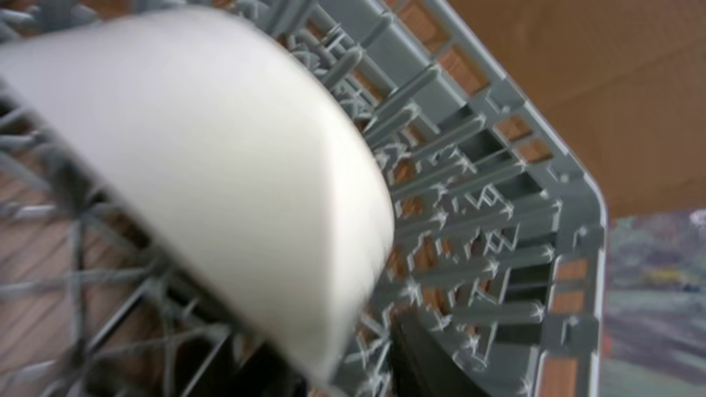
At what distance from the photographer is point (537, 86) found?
443mm

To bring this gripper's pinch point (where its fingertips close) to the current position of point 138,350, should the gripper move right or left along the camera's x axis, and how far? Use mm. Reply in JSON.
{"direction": "left", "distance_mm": 109}

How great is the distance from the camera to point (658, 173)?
450mm

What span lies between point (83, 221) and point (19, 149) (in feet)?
0.150

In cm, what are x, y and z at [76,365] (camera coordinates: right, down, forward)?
(-12.9, 8.0, 16.8)

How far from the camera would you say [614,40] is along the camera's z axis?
37.6cm

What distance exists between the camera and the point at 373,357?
241 mm

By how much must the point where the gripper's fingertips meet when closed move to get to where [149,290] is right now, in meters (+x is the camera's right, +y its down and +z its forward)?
(-0.108, 0.016, 0.098)

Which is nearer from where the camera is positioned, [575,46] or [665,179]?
[575,46]

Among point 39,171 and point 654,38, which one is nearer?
point 39,171

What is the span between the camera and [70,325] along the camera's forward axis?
171mm

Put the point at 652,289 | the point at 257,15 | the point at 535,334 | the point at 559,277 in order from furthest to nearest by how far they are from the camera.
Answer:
the point at 652,289 → the point at 559,277 → the point at 535,334 → the point at 257,15

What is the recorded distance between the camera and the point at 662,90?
0.389 meters

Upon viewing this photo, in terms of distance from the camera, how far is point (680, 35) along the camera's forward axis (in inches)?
13.86

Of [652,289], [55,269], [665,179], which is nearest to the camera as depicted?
[55,269]

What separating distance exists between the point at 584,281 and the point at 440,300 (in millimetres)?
119

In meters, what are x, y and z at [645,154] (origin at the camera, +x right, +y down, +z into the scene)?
(0.369, -0.053, 0.441)

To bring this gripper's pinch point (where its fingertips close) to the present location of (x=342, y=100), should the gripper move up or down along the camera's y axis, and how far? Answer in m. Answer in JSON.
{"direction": "up", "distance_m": 0.116}

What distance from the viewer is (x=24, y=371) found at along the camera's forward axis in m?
0.159

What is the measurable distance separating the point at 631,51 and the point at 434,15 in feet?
0.809

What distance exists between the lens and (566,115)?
1.481 ft

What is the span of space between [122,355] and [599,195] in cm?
39.4

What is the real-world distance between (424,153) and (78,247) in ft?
0.852

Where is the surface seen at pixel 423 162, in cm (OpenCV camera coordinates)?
(7.0, -3.3, 34.1)

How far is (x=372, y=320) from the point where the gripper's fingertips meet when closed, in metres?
0.165

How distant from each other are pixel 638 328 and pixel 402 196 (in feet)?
2.181

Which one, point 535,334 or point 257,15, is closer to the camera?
point 257,15
